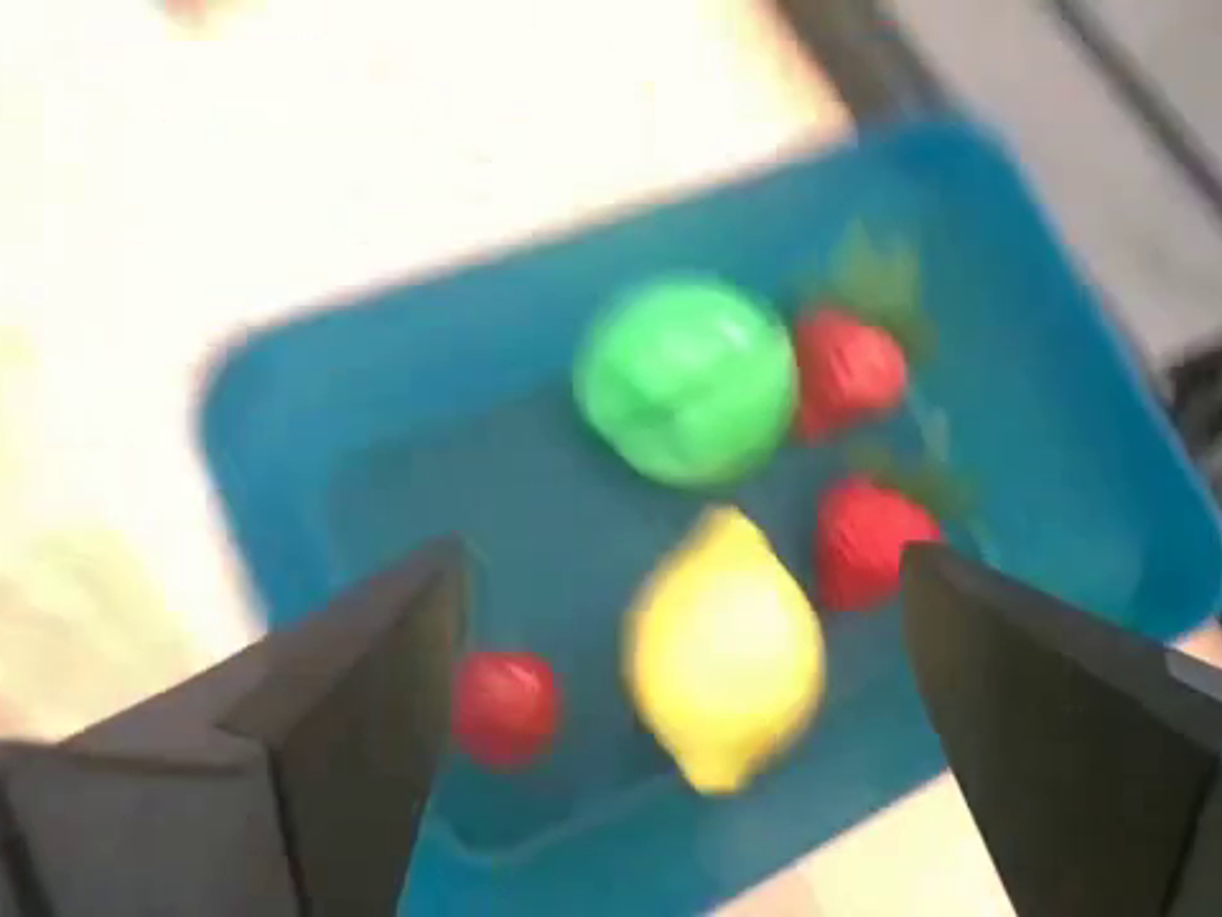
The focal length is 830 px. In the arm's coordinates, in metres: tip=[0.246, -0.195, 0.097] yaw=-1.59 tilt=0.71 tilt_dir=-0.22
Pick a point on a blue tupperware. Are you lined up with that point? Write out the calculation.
Blue tupperware: at (286, 459)
Where the gripper would land if lowered straight down: (581, 660)
Offset right in the picture ≈ -0.073 m
Offset up in the picture ≈ 0.043 m
Picture right, in the arm's axes = (cos(yaw), sin(yaw)) = (cos(-1.59), sin(-1.59)) = (-0.019, -1.000)
Picture up, in the arm's axes = (-sin(yaw), cos(yaw)) = (1.000, -0.019)
Move = offset right * picture right + offset up * picture up = -0.073 * (-0.019, -1.000) + 0.043 * (1.000, -0.019) = (0.044, 0.072) m
New position = tip + move = (0.246, -0.195) + (0.044, 0.072) = (0.290, -0.123) m
Length of the move = sqrt(0.044^2 + 0.072^2) = 0.084 m
Lined up (within 0.02 m)? 0.084 >= 0.02, so no
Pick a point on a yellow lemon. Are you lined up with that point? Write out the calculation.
Yellow lemon: at (721, 648)
Where the gripper would land if lowered straight down: (581, 660)
Offset right in the picture ≈ 0.024 m
Offset up in the picture ≈ -0.001 m
Picture right, in the arm's axes = (cos(yaw), sin(yaw)) = (cos(-1.59), sin(-1.59)) = (-0.019, -1.000)
Picture up, in the arm's axes = (-sin(yaw), cos(yaw)) = (1.000, -0.019)
Move = offset right * picture right + offset up * picture up = 0.024 * (-0.019, -1.000) + (-0.001) * (1.000, -0.019) = (-0.001, -0.024) m
New position = tip + move = (0.246, -0.195) + (-0.001, -0.024) = (0.245, -0.219) m
Length of the move = sqrt((-0.001)^2 + (-0.024)^2) = 0.024 m
Lined up (within 0.02 m)? 0.024 >= 0.02, so no
